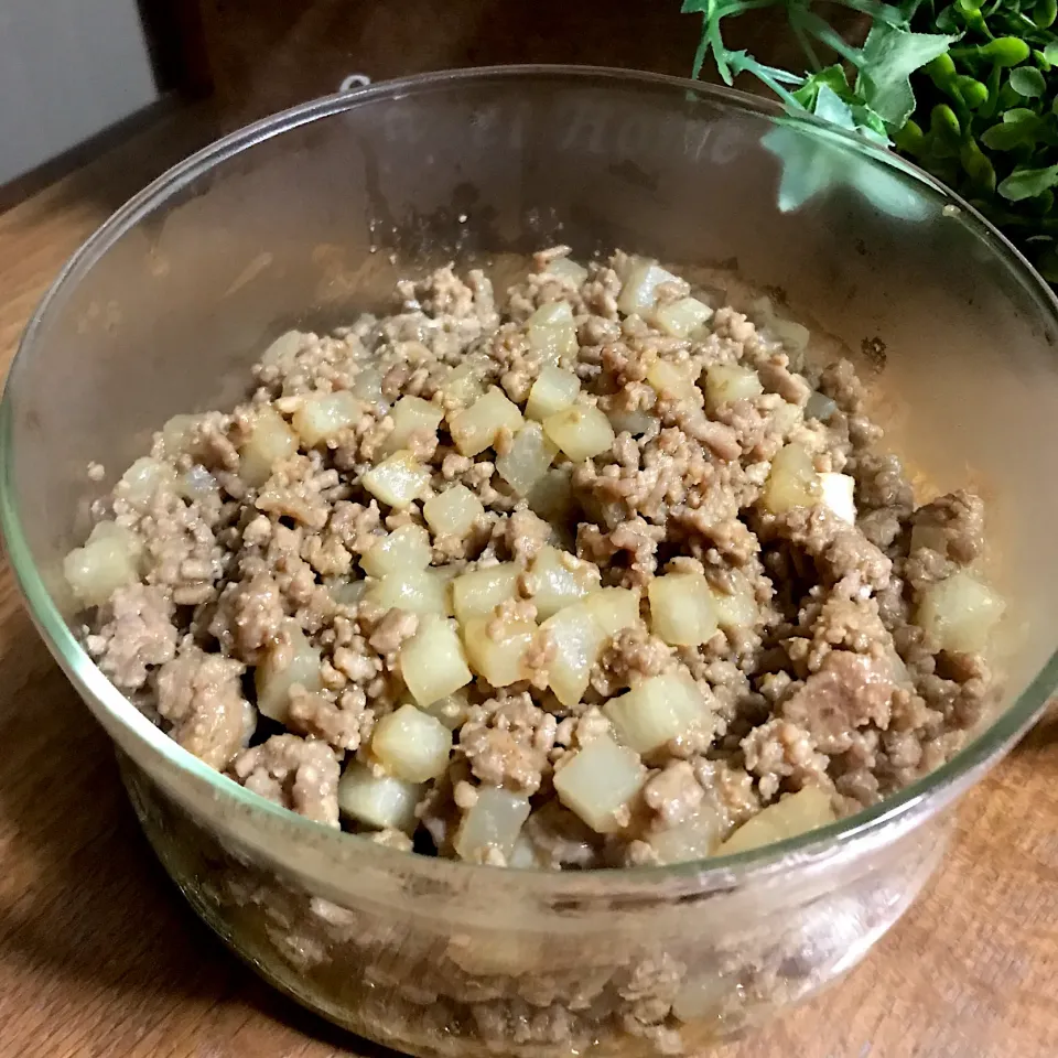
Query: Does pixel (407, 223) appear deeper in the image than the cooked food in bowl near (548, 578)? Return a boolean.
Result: True
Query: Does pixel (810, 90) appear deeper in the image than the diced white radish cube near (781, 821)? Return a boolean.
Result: True
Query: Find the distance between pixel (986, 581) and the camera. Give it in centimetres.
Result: 28.1 centimetres
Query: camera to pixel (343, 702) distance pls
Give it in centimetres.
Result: 26.2 centimetres
